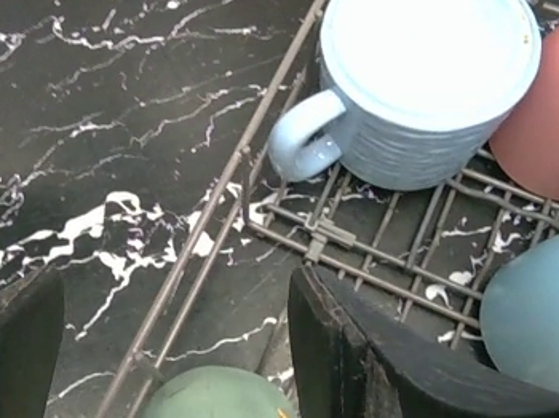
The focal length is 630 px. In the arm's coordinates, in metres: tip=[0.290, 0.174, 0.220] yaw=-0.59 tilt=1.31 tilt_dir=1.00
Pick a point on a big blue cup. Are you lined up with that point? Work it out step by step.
Big blue cup: pixel (427, 34)
Going straight down, the gripper lands at: (210, 379)
Error right in the image ≈ 0.107 m
Error up in the image ≈ 0.150 m
Image right, in the arm's axes = (cos(yaw), sin(yaw)) = (cos(-0.59), sin(-0.59)) = (0.831, -0.556)
Image up, in the arm's axes = (-sin(yaw), cos(yaw)) = (0.556, 0.831)
Move = error right × image right + error up × image up = 0.107 × (0.831, -0.556) + 0.150 × (0.556, 0.831) = (0.172, 0.065) m
New position = tip + move = (0.290, 0.174) + (0.172, 0.065) = (0.462, 0.239) m
Length of the move = √(0.172² + 0.065²) = 0.184 m
Lined up (within 0.02 m)? 0.184 ≥ 0.02, so no
